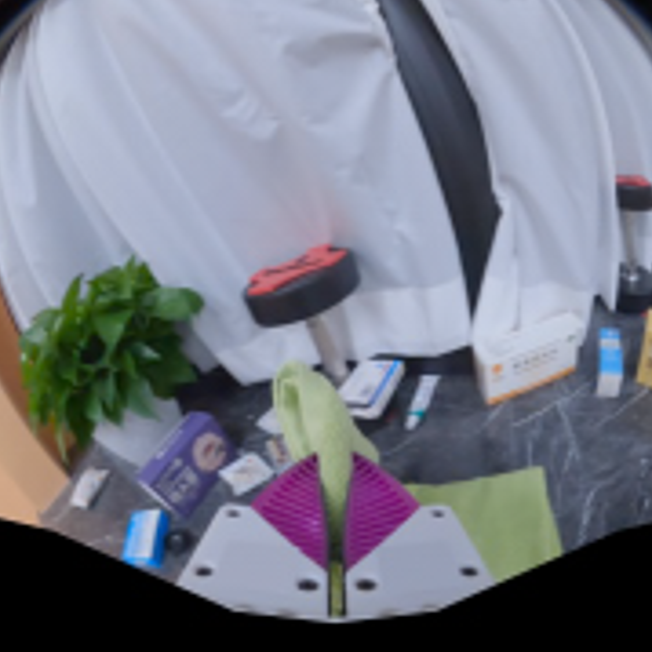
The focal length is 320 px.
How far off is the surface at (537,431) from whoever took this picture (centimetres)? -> 34.0 cm
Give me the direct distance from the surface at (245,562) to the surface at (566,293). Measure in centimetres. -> 51.4 cm
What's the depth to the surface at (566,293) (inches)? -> 15.1 in
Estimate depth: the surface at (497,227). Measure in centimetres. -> 37.9 cm
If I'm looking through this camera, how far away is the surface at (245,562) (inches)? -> 2.7 in
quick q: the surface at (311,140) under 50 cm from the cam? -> yes
